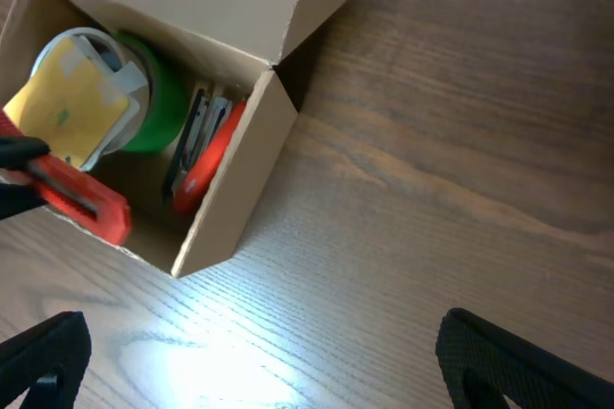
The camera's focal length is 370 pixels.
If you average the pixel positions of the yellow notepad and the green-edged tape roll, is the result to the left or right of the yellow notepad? Right.
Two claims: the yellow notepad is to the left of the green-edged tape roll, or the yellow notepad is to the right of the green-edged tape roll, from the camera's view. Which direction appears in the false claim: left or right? Right.
